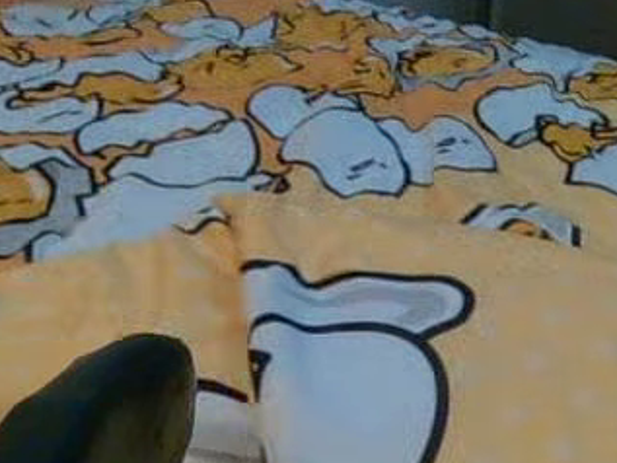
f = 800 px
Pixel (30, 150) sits 682 mm from the camera.
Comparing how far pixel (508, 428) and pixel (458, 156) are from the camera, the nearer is pixel (508, 428).
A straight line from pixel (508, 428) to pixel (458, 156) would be 348 mm long.
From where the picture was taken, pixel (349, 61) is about 881 mm away.
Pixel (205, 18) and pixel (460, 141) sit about 553 mm from each other.
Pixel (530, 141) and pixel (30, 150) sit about 411 mm from each other.
